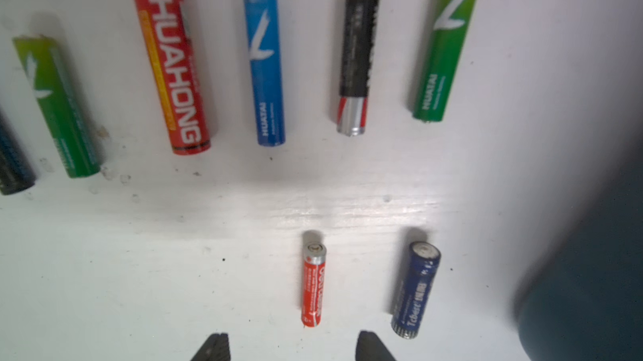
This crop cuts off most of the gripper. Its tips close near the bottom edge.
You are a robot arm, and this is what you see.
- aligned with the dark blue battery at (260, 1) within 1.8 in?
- No.
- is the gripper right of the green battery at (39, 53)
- Yes.
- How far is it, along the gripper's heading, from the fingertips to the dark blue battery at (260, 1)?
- 2.9 cm.
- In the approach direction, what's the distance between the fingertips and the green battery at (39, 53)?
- 2.7 cm.
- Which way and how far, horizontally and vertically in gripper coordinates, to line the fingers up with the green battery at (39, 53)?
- Left by 7.7 cm, up by 8.7 cm.
